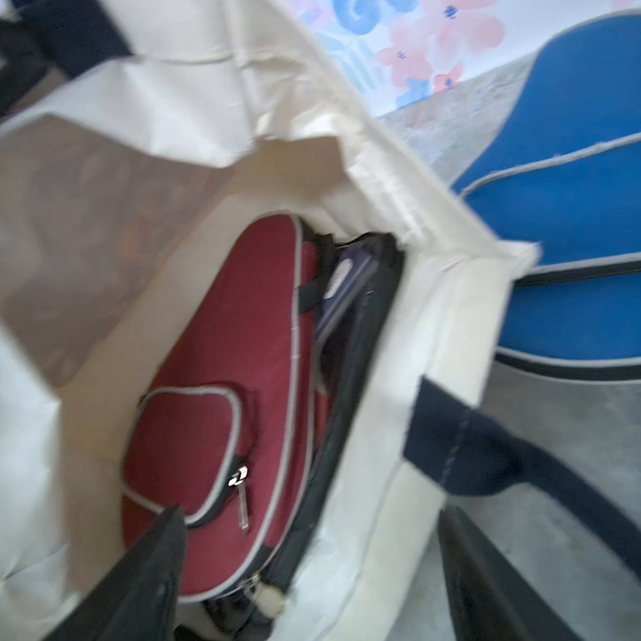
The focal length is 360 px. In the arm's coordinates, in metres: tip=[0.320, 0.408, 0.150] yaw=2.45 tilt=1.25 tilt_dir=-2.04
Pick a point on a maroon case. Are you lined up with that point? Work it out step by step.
Maroon case: pixel (229, 361)
Going straight down, the gripper lands at: (474, 590)
Offset right in the image: about -0.133 m
Offset up in the image: about 0.140 m
Image right, in the arm's axes = (cos(yaw), sin(yaw)) = (cos(2.45), sin(2.45)) = (-0.770, 0.638)
Image up, in the arm's axes = (-sin(yaw), cos(yaw)) = (-0.638, -0.770)
Move = offset right * image right + offset up * image up = -0.133 * (-0.770, 0.638) + 0.140 * (-0.638, -0.770) = (0.013, -0.193) m
New position = tip + move = (0.320, 0.408) + (0.013, -0.193) = (0.333, 0.215) m
Distance to move = sqrt(0.013^2 + (-0.193)^2) = 0.193 m
Lined up (within 0.02 m)? 0.193 >= 0.02, so no
